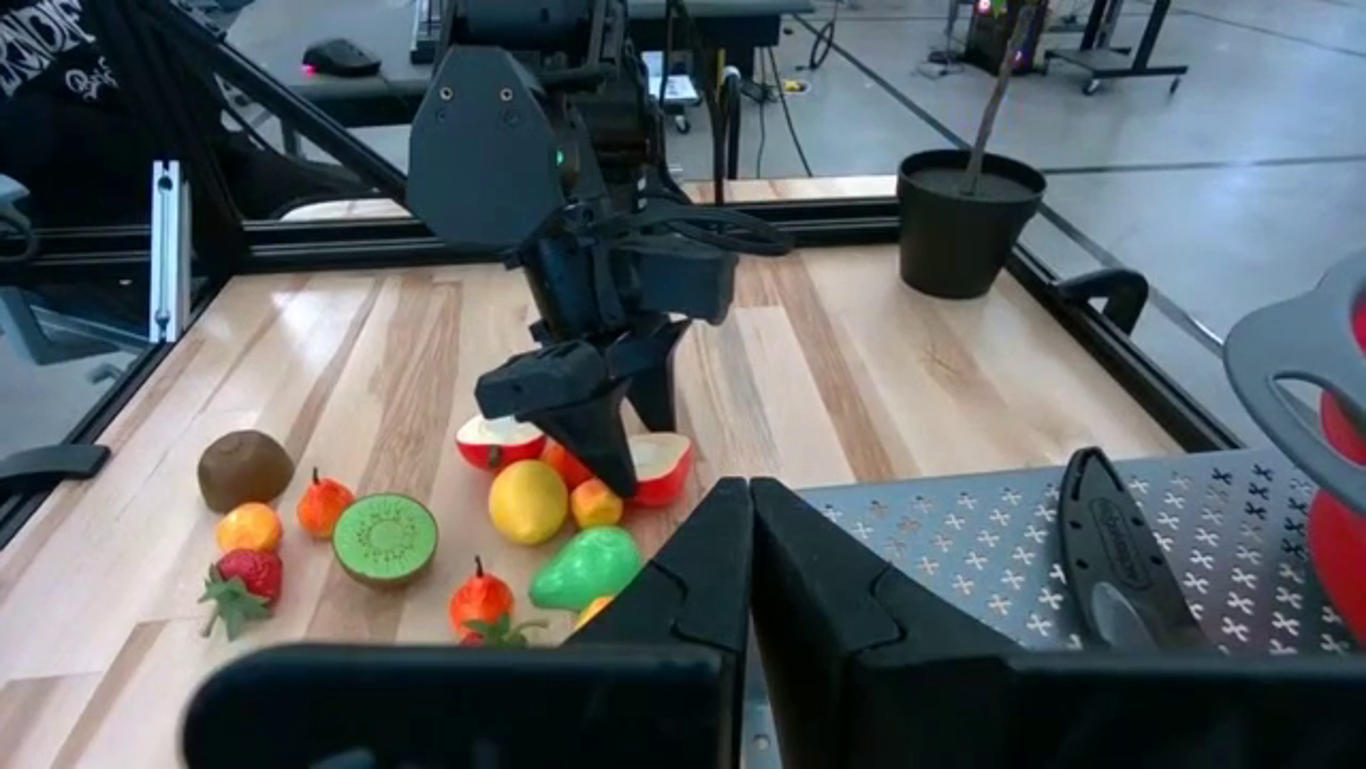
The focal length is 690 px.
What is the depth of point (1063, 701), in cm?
3.5
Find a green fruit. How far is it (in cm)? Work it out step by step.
Position in the image: (590, 569)
Edge pixels: (530, 597), (633, 545)
Size in the image = √((633 − 530)² + (597 − 545)²) = 115 px
Real size ≈ 5.9 cm
Distance = focal length × real size ÷ size in the image = 690 × 5.9 ÷ 115 = 35.4 cm
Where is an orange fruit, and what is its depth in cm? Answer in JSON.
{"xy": [248, 526], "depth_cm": 36.9}
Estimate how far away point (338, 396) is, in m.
0.500
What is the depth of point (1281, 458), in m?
0.255
